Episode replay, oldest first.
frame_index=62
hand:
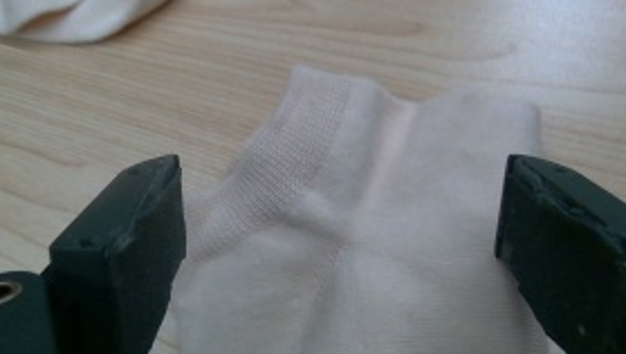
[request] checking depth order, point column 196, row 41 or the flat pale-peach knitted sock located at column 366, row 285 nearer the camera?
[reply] flat pale-peach knitted sock located at column 366, row 285
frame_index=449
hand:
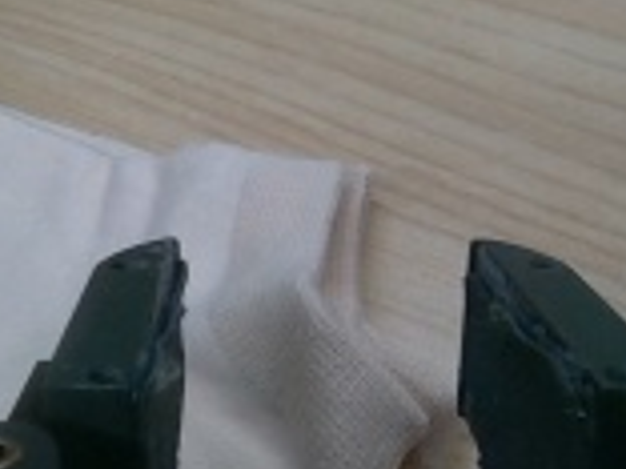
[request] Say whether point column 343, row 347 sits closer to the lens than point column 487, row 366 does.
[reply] No.
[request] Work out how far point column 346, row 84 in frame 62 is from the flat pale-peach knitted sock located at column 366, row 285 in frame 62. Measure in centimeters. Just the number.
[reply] 6.2
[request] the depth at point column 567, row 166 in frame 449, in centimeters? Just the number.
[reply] 16.1
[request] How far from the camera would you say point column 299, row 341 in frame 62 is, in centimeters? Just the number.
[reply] 11.6
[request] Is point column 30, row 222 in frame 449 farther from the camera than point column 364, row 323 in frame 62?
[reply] Yes.
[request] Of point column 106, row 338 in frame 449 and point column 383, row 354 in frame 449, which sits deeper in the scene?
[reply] point column 383, row 354 in frame 449
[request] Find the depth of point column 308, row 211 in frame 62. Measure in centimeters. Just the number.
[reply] 12.7
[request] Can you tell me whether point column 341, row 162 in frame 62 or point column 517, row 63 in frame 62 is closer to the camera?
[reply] point column 341, row 162 in frame 62
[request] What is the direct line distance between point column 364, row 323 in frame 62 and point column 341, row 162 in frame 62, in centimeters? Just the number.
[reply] 4.4
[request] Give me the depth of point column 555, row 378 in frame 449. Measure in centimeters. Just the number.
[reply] 7.9
